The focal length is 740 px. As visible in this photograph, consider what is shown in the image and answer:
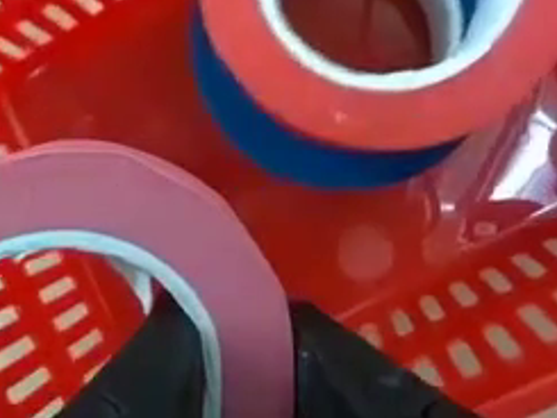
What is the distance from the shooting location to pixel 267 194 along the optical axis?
177mm

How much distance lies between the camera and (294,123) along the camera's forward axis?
0.122 meters

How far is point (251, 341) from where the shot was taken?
0.093m

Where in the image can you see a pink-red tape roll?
(28,332)

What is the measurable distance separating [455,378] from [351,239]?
47mm

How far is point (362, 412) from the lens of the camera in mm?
73

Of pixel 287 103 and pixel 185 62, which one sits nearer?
pixel 287 103

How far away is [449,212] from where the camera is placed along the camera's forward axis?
0.176 m

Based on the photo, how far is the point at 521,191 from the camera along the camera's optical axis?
17.5 centimetres

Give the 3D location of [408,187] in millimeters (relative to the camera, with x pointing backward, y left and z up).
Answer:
(-175, -29, 5)

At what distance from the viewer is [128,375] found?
0.078 meters

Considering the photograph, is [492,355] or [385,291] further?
[385,291]

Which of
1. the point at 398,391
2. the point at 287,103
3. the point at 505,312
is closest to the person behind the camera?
the point at 398,391

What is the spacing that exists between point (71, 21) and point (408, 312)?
102mm

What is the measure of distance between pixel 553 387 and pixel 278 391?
0.167 ft

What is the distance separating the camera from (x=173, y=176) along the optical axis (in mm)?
92

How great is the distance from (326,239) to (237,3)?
70mm

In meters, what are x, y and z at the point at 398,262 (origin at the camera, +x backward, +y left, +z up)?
(-0.176, -0.027, -0.012)
